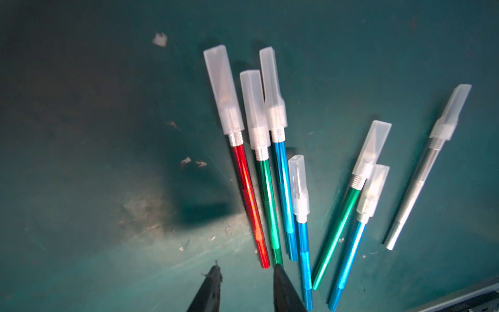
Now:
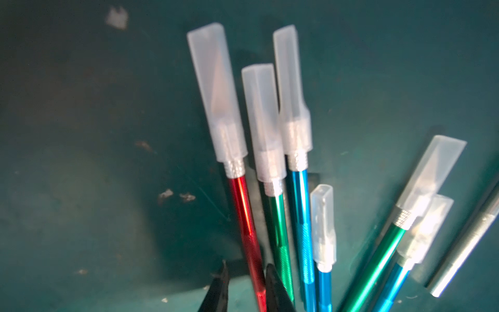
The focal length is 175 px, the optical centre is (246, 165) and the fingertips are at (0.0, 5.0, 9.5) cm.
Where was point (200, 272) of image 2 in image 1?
[210, 223]
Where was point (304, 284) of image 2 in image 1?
[287, 234]
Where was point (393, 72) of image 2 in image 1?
[341, 76]
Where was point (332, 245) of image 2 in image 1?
[305, 199]
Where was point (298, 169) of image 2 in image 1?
[278, 140]
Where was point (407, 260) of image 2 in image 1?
[363, 216]
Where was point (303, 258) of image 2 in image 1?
[285, 211]
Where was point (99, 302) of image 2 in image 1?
[132, 249]
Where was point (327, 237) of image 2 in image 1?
[302, 193]
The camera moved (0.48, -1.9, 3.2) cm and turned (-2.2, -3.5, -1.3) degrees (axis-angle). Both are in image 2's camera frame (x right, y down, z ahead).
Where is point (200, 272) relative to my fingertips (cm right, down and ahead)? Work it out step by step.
Same point in image 1: (210, 223)
Lens distortion: small
With the camera's turn undone = (210, 223) rotated by (2.2, 3.5, 1.3) degrees = (220, 214)
Shift in y = 214 - 272 = -58 px
Pixels from centre = 214 - 165 = 49 px
Depth = (focal length · move down - pixels from centre · move ahead) / shift = (175 · (-1.9) - 49 · 3.2) / (-58) = (-332.5 - 156.8) / (-58) = -489.3 / (-58) = 8.4 cm
Right of the camera ≈ -2.2 cm
Down from the camera ≈ 4.8 cm
Offset = (right, down, depth) - fingertips = (-2.2, 4.8, 8.4) - (0.0, 5.0, 9.5) = (-2.2, -0.2, -1.1) cm
Would the fingertips close on that exact spot? maybe
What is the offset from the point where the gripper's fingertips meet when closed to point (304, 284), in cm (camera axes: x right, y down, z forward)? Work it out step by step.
Same point in image 1: (287, 234)
Lens distortion: small
With the camera's turn undone = (287, 234) rotated by (2.2, 3.5, 1.3) degrees = (296, 228)
Shift in y = 228 - 284 = -56 px
Pixels from centre = 228 - 165 = 63 px
Depth = (focal length · move down - pixels from centre · move ahead) / shift = (175 · (-1.9) - 63 · 3.2) / (-56) = (-332.5 - 201.6) / (-56) = -534.1 / (-56) = 9.5 cm
Right of the camera ≈ 3.2 cm
Down from the camera ≈ 6.1 cm
Offset = (right, down, depth) - fingertips = (3.2, 6.1, 9.5) - (0.0, 5.0, 9.5) = (3.2, 1.1, 0.0) cm
Would the fingertips close on that exact spot? maybe
